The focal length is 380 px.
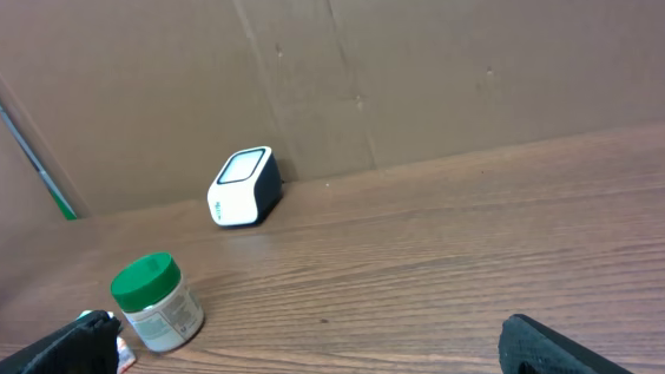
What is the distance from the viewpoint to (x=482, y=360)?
279 mm

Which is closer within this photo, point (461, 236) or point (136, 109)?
point (461, 236)

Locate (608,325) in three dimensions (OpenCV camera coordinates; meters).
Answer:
(0.196, 0.098, 0.274)

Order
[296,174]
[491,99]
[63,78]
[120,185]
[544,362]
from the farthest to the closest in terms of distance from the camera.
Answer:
1. [120,185]
2. [63,78]
3. [296,174]
4. [491,99]
5. [544,362]

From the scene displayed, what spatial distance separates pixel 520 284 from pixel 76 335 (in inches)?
13.31

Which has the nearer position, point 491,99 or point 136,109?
point 491,99

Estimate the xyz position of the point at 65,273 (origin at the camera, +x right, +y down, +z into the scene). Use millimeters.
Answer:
(-476, 154, 657)

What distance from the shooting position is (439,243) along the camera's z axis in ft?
1.37

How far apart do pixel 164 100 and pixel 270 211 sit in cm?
31.9

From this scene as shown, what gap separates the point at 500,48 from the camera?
0.52 m

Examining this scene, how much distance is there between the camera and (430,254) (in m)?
0.40

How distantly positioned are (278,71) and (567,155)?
1.428 feet

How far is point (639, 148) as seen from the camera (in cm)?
46.4

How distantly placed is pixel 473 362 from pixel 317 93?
18.14 inches

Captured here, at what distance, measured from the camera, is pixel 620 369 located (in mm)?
66

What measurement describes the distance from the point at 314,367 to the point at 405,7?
1.522ft

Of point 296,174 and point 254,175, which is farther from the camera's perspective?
point 296,174

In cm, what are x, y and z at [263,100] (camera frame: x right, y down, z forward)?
(-11.9, -14.8, 65.8)

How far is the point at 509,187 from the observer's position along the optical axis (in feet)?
1.55

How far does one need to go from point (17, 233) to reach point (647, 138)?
1.29 meters

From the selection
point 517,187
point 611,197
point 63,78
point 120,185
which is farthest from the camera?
point 120,185

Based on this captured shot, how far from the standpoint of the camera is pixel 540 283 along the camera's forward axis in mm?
326

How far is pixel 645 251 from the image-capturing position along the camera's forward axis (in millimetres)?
323
